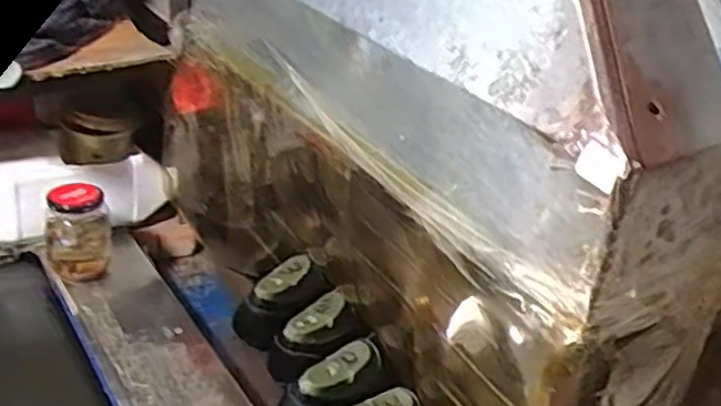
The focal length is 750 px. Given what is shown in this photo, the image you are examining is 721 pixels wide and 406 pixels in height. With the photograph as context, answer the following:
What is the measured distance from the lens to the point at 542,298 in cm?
59.9

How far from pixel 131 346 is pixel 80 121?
13.27 inches

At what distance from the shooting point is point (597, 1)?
21.22 inches

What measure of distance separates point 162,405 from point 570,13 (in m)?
0.590

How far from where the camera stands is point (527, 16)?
567 millimetres

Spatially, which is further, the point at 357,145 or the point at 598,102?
the point at 357,145

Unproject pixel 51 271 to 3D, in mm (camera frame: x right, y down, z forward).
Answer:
(-418, 92, 1017)

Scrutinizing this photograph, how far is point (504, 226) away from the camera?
613 mm

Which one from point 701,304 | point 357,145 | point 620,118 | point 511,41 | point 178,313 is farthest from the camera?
point 178,313

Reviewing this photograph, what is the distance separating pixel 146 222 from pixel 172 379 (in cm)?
35.8

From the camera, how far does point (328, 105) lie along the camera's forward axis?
78.9cm

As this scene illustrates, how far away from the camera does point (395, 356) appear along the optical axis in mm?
899

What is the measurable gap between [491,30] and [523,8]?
31 millimetres

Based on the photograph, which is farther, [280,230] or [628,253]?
[280,230]

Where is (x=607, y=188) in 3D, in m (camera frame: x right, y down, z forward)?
(0.167, -0.010, 0.509)

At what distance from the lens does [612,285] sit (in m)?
0.551

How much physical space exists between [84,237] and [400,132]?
19.36 inches

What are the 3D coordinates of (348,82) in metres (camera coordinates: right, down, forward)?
(-0.012, -0.119, 0.744)

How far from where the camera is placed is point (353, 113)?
0.761m

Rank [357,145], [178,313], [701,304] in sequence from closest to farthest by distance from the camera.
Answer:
1. [701,304]
2. [357,145]
3. [178,313]

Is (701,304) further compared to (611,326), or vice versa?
(701,304)

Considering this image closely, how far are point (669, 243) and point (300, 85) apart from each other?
1.370 ft

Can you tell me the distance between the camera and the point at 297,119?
0.838 m
